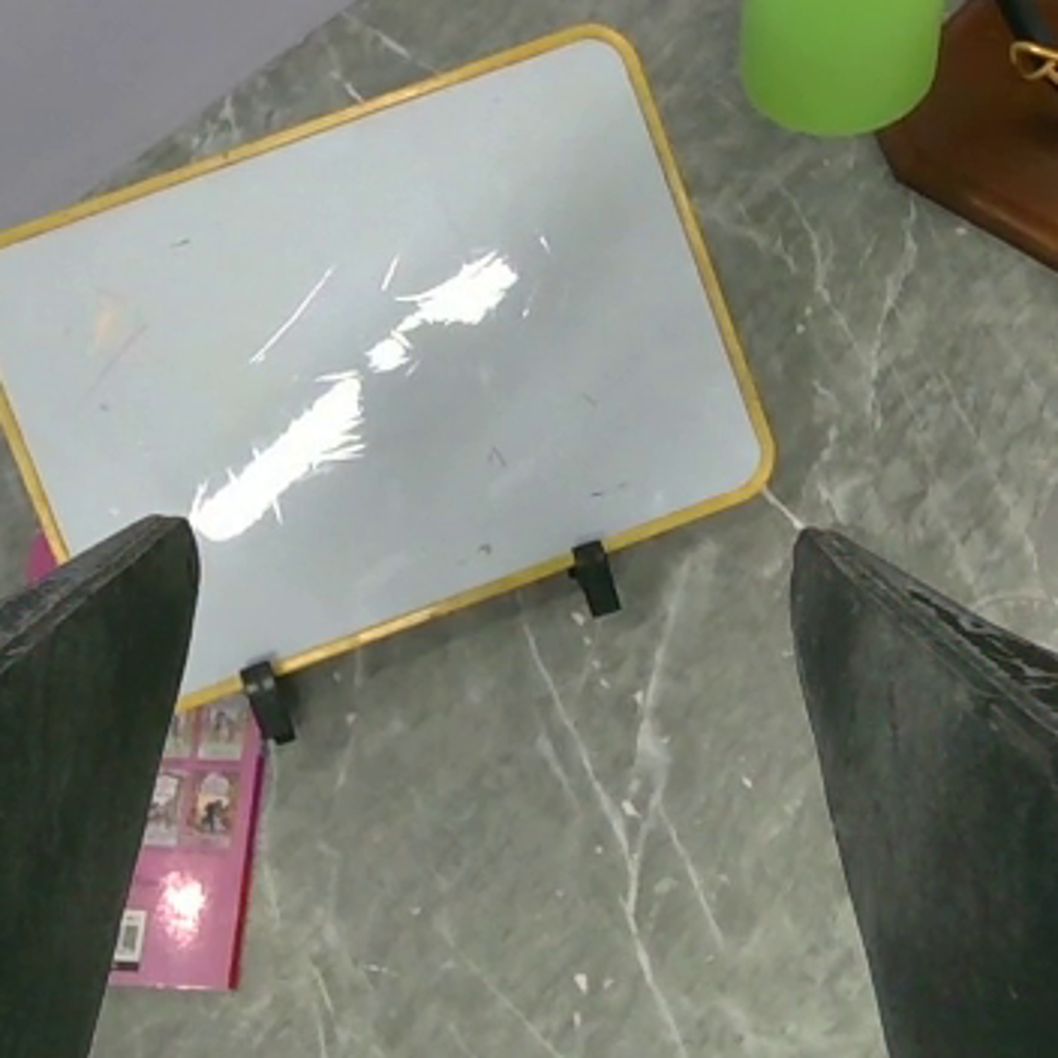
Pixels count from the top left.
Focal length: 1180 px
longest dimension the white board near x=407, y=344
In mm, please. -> 295
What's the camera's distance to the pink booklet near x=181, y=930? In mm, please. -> 482
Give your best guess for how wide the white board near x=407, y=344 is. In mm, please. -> 206
